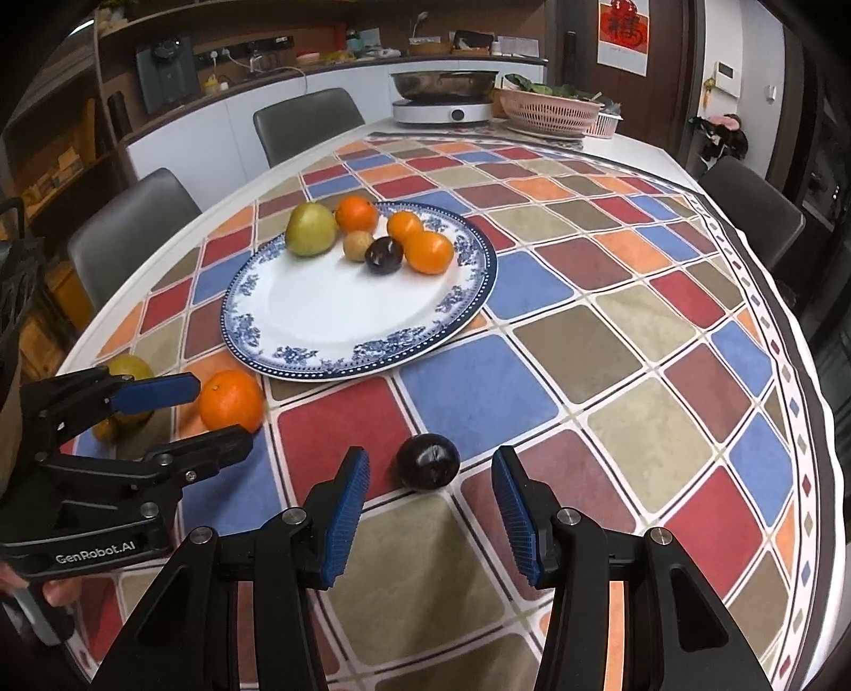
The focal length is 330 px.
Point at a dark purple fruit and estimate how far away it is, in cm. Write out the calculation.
Pixel: (426, 459)
Endpoints: (398, 471), (457, 451)
Apparent span = √((457 - 398)² + (471 - 451)²) = 62 px
Real span ≈ 2.7 cm
Distance from the camera = focal length · real span / apparent span = 330 · 2.7 / 62 = 14.4 cm
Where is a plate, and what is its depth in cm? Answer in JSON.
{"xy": [320, 318], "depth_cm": 21.5}
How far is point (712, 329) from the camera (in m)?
0.197
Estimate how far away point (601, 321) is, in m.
0.205
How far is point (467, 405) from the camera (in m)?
0.171
